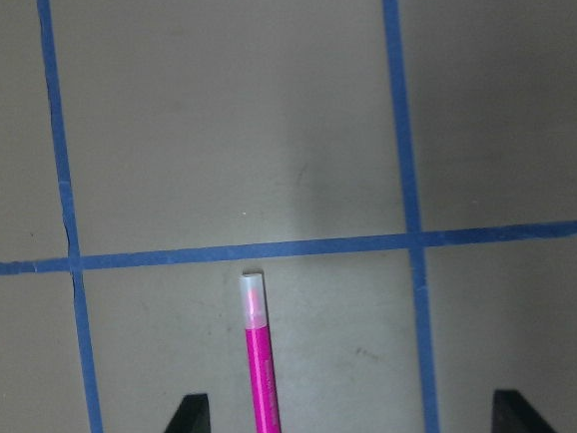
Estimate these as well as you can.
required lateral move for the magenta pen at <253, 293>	left
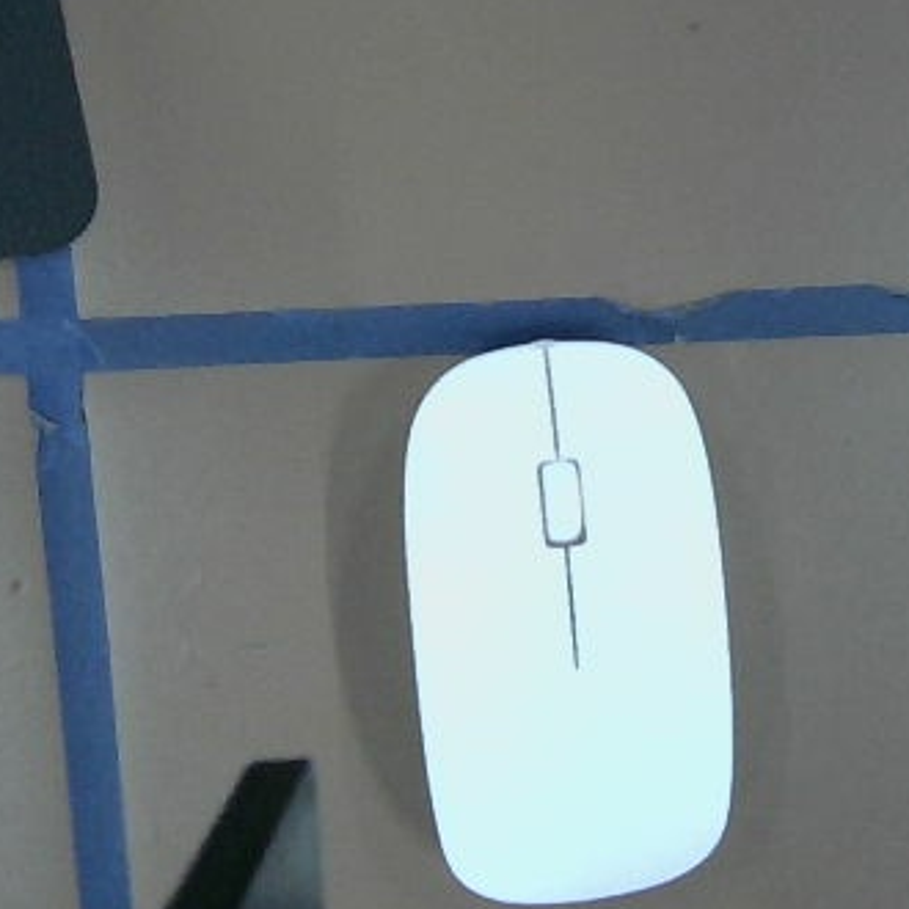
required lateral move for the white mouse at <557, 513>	left
